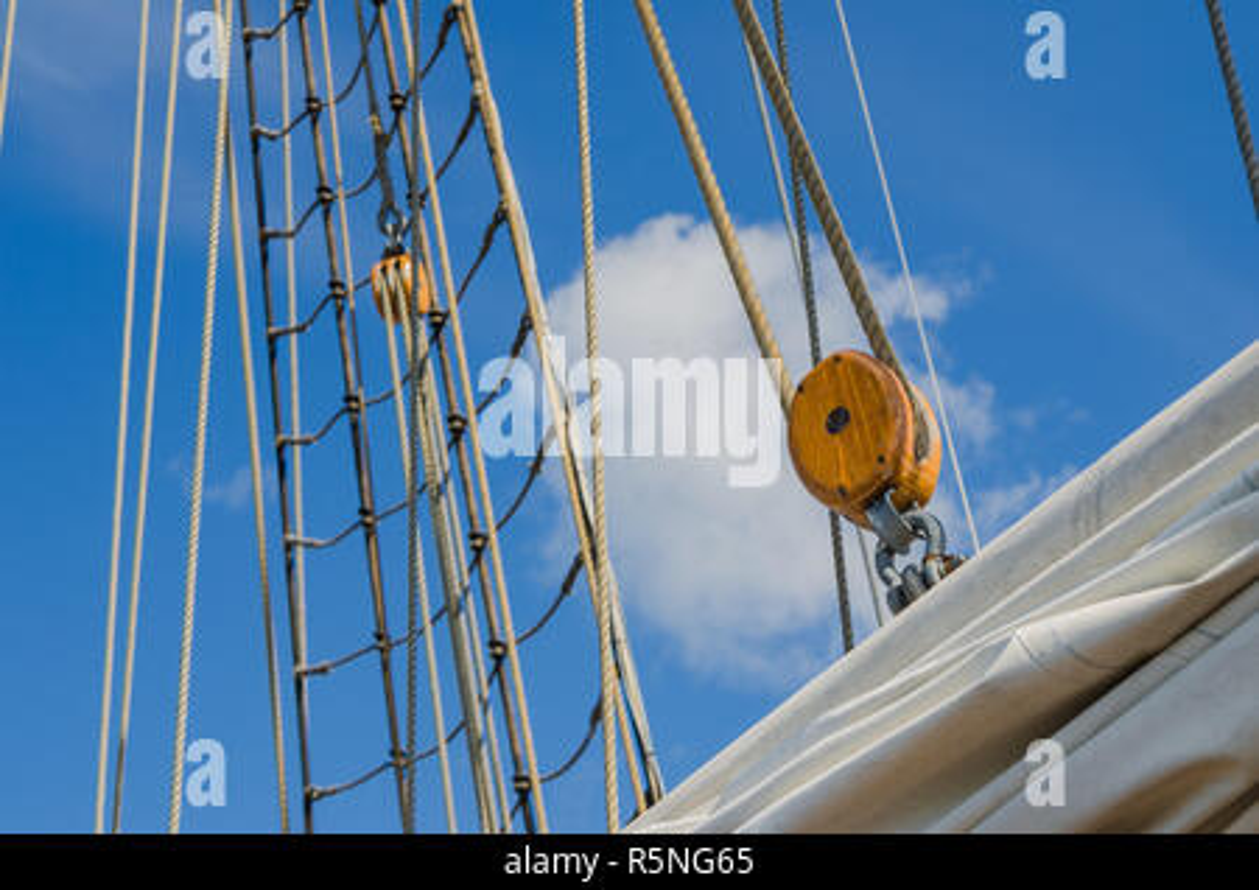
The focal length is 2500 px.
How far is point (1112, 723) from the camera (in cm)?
225.5
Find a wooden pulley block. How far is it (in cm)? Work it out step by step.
Pixel: (860, 438)
Edge pixels: (815, 368), (907, 507)
Span in pixels = √((907 − 815)² + (507 − 368)²) = 167 px
True span ≈ 20.0 cm
Distance = focal length × true span ÷ span in pixels = 2500 × 20.0 ÷ 167 = 299.4 cm
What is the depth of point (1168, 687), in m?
2.240
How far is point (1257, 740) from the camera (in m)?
2.203
